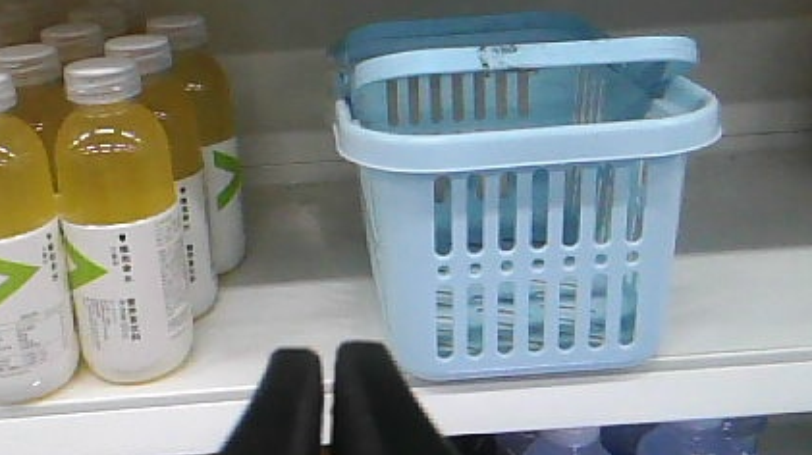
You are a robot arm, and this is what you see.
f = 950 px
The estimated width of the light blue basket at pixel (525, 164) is 16.3 cm.
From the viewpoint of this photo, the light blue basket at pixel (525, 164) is 46.8 cm away.
